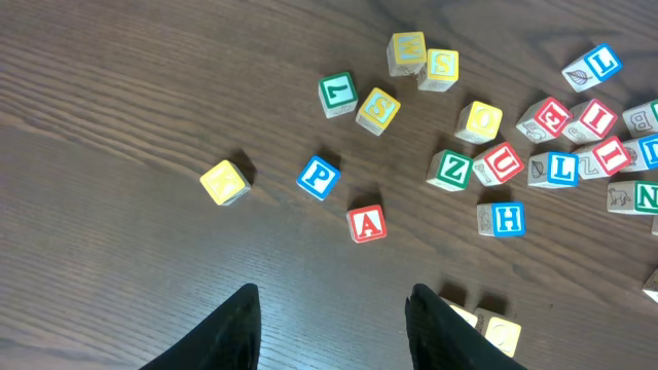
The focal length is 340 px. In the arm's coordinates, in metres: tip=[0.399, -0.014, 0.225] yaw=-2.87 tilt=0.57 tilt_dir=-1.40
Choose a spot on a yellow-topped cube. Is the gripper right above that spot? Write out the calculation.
Yellow-topped cube: at (405, 51)
Where the gripper would land: (313, 245)
Error right in the image ≈ 0.083 m
Error up in the image ≈ 0.185 m
Image right, in the arm's axes = (cos(yaw), sin(yaw)) = (cos(-2.87), sin(-2.87)) = (-0.963, -0.268)
Image up, in the arm's axes = (-sin(yaw), cos(yaw)) = (0.268, -0.963)
Move = error right × image right + error up × image up = 0.083 × (-0.963, -0.268) + 0.185 × (0.268, -0.963) = (-0.030, -0.200) m
Target = tip + move = (0.399, -0.014) + (-0.030, -0.200) = (0.369, -0.214) m
Distance to move = √((-0.030)² + (-0.200)²) = 0.202 m
Lined up (within 0.02 m)? 0.202 ≥ 0.02, so no
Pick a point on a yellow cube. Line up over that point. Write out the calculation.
Yellow cube: at (224, 183)
Where the gripper would land: (313, 245)
Error right in the image ≈ -0.082 m
Error up in the image ≈ 0.056 m
Image right, in the arm's axes = (cos(yaw), sin(yaw)) = (cos(-2.87), sin(-2.87)) = (-0.963, -0.268)
Image up, in the arm's axes = (-sin(yaw), cos(yaw)) = (0.268, -0.963)
Move = error right × image right + error up × image up = -0.082 × (-0.963, -0.268) + 0.056 × (0.268, -0.963) = (0.094, -0.032) m
Target = tip + move = (0.399, -0.014) + (0.094, -0.032) = (0.493, -0.046) m
Distance to move = √(0.094² + (-0.032)²) = 0.099 m
Lined up before the move (within 0.02 m)? 0.099 ≥ 0.02, so no
